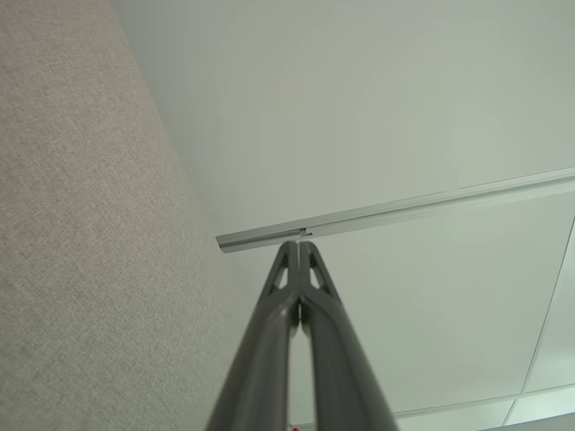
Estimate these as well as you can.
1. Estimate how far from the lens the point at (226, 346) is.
About 38.3 cm
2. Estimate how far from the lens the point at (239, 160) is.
About 71.6 cm
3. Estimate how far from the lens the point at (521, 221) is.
About 80.8 cm
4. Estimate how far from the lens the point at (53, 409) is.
About 15.5 cm
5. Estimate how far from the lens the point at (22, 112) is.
About 18.3 cm
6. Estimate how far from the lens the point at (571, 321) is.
About 101.0 cm
